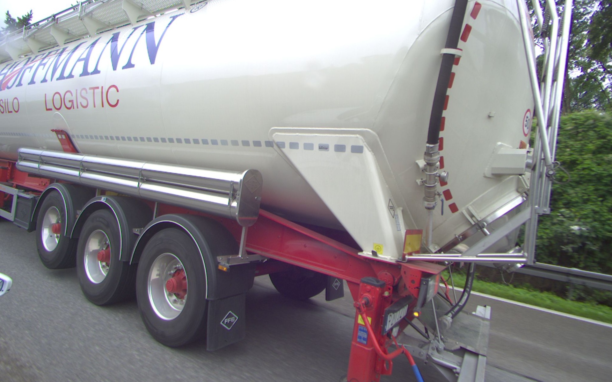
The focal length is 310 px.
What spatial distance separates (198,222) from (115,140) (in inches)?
59.0

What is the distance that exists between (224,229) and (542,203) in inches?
107

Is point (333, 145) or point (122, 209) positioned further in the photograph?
point (122, 209)

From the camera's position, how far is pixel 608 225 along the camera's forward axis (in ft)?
6.77

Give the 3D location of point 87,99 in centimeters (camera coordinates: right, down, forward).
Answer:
(-273, -120, 391)

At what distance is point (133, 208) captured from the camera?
3685 millimetres

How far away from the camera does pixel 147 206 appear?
3.26m

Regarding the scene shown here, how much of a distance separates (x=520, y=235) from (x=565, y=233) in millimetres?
322

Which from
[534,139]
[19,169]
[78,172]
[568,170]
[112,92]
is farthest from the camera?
[19,169]

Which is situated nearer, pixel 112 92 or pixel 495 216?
pixel 495 216

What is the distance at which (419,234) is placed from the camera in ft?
6.77

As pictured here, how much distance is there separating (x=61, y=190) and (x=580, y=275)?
6.76 metres

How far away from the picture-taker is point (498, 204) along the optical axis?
2.02 metres

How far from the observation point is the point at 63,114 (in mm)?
4321

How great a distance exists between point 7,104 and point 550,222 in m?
7.72

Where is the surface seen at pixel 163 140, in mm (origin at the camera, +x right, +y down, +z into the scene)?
(-1482, -584, 3238)

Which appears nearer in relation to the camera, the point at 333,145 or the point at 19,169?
the point at 333,145

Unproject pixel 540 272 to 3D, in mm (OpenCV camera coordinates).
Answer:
(1779, 537, 2406)

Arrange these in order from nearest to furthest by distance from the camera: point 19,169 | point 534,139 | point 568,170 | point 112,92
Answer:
1. point 534,139
2. point 568,170
3. point 112,92
4. point 19,169

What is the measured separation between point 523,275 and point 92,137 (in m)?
4.84

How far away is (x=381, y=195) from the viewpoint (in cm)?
222

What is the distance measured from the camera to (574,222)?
2.09 m

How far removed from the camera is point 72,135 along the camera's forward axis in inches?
176
